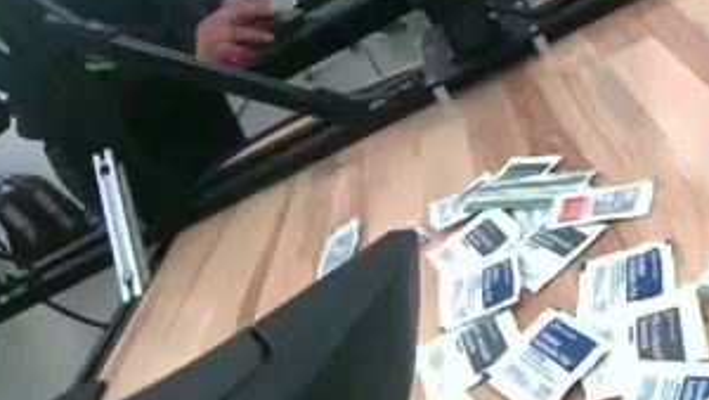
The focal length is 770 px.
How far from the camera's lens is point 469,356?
376 mm

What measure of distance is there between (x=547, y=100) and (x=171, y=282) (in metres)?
0.342

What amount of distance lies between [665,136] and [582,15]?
278 mm

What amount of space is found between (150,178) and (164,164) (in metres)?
0.033

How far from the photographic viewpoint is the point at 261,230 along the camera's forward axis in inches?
26.33

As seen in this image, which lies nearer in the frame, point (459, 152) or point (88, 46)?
point (459, 152)

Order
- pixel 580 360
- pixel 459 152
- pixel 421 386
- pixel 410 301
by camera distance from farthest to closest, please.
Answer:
pixel 459 152, pixel 421 386, pixel 580 360, pixel 410 301

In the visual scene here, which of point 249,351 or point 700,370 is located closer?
point 249,351

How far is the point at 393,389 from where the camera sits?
9.3 cm

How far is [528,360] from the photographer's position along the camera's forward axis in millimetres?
348

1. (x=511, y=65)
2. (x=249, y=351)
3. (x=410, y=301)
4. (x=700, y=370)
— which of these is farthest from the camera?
(x=511, y=65)

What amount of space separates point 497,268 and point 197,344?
0.229 metres

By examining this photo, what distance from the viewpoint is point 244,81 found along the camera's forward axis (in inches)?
29.19

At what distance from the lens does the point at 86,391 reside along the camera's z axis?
1.930 ft

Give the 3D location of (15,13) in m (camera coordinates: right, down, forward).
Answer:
(-0.305, -0.173, 0.755)

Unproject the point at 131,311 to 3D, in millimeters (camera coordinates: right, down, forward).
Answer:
(-178, 89, 686)

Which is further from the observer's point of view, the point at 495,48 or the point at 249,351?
the point at 495,48

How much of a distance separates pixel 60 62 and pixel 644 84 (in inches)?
21.78

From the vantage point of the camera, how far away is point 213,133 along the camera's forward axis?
93.5 centimetres

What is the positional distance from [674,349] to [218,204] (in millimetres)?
566

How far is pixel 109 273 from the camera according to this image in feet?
2.607

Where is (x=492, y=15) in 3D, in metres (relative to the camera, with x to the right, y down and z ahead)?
(0.130, -0.174, 0.705)

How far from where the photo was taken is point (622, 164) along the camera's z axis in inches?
17.44
